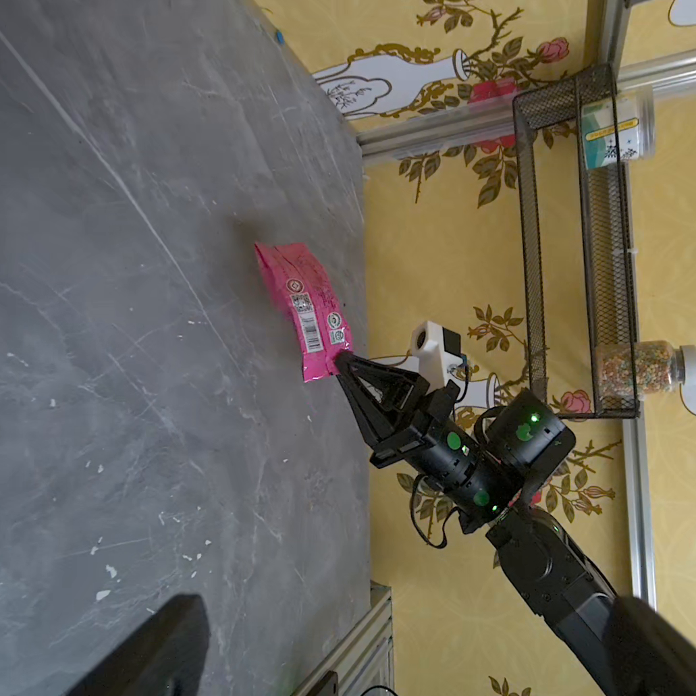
How far forward until the jaws are level with the pink tea bag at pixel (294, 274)?
=> 0.333 m.
left or right to line up w/ the pink tea bag?
=> Left.
